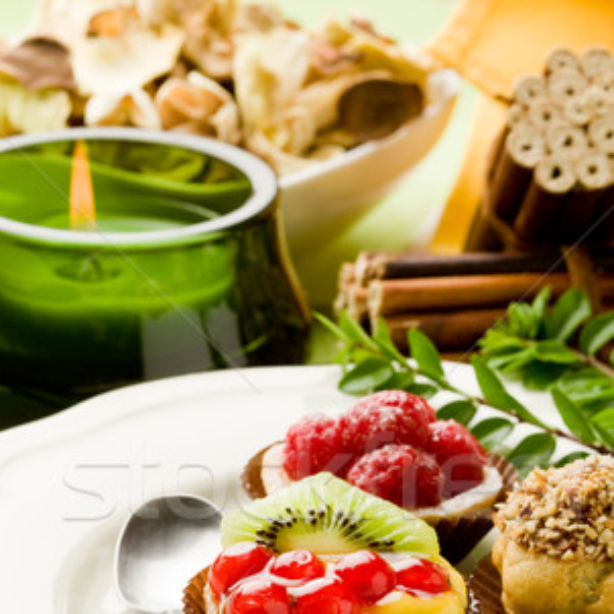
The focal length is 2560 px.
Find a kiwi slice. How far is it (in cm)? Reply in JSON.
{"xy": [330, 521], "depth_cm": 45.5}
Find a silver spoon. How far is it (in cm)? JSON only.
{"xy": [159, 594], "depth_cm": 46.4}
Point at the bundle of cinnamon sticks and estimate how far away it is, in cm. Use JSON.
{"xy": [572, 155], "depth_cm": 58.2}
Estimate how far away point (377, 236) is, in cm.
67.2
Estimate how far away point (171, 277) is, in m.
0.535
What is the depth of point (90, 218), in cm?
55.9
